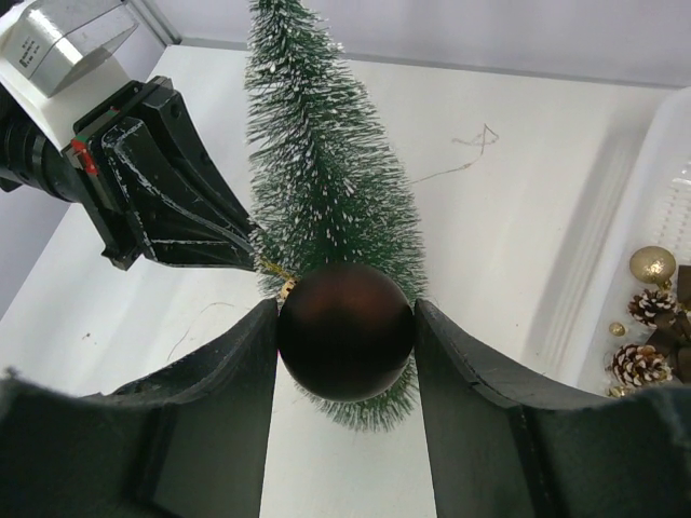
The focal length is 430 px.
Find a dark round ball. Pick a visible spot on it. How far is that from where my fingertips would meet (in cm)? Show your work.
Where the fingertips would meet: at (345, 305), depth ≈ 14.9 cm
Dark round ball: at (346, 332), depth ≈ 13.0 cm
Forward = object depth − fingertip depth = 13.0 − 14.9 = -1.9 cm
Right of the fingertips ≈ 0.0 cm
Down from the fingertips ≈ 0.6 cm
Distance = √(forward² + right² + down²) = √((-1.9)² + 0.0² + 0.6²) = 2.0 cm
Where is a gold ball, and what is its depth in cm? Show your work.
Location: (652, 264)
Edges: (648, 284), (656, 246)
Apparent size = √((656 − 648)² + (284 − 246)²) = 39 px
Real size ≈ 3.8 cm
Distance from the camera = focal length × real size ÷ apparent size = 430 × 3.8 ÷ 39 = 41.9 cm
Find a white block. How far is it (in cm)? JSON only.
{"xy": [54, 43], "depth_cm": 18.3}
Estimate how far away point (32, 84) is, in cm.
20.4
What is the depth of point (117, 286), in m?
0.62
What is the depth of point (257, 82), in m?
0.18
